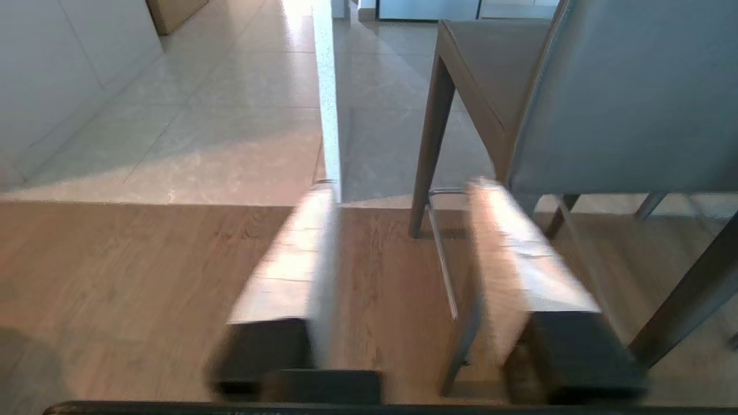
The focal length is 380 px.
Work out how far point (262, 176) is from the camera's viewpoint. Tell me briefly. Somewhere near 120.8 cm.
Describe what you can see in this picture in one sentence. Past my two blurry gripper fingers, I can see a brown plank floor meeting pale, shiny tiles, with a thin white post in the middle and grey seating with slim legs on the right.
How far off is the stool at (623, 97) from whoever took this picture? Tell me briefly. Maybe 30.6 cm.
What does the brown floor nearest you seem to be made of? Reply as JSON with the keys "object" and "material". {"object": "brown floor", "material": "wood or wood-look planks"}
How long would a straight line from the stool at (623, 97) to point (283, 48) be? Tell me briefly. Around 194.7 cm.
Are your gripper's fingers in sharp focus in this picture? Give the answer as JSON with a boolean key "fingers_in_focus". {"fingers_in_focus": false}
